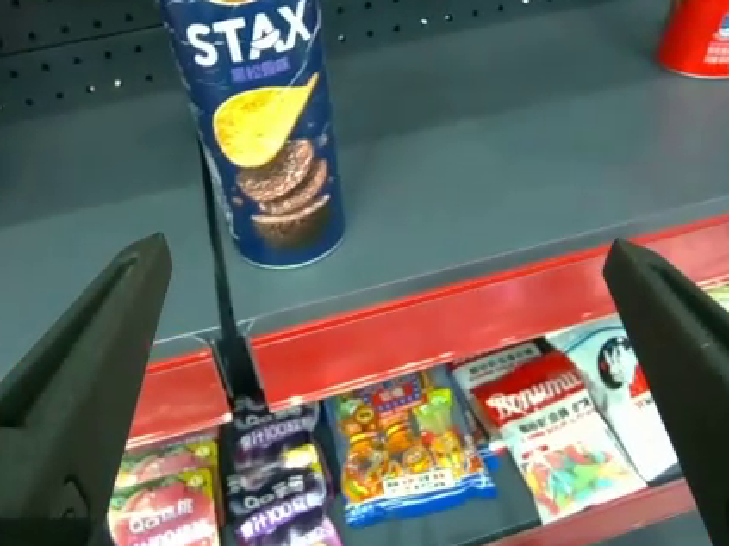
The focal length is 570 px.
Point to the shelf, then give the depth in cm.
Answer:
[523,161], 36.2 cm

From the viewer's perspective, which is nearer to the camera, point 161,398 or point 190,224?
point 161,398

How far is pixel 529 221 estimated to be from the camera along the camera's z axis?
1.041 ft

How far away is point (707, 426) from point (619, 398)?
63.1 centimetres

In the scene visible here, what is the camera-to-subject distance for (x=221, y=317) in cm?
28.4

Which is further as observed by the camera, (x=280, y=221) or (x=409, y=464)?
(x=409, y=464)

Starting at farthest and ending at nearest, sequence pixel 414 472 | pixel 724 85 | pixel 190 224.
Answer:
1. pixel 414 472
2. pixel 724 85
3. pixel 190 224

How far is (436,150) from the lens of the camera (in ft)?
1.239

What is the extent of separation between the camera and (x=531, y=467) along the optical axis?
2.050ft

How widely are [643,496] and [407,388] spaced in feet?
0.926

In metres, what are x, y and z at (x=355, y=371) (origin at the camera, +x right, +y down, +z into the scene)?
(-0.005, 0.050, 0.287)

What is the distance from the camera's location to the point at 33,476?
0.069 m

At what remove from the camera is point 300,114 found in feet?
0.817

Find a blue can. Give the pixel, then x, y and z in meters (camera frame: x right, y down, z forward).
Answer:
(255, 117), at (-0.047, -0.066, 0.242)

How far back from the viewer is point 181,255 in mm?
319

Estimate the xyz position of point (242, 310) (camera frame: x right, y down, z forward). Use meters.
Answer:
(-0.062, 0.019, 0.284)

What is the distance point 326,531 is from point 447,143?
1.402ft

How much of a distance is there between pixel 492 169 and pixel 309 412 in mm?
421

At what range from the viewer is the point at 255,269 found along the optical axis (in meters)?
0.306
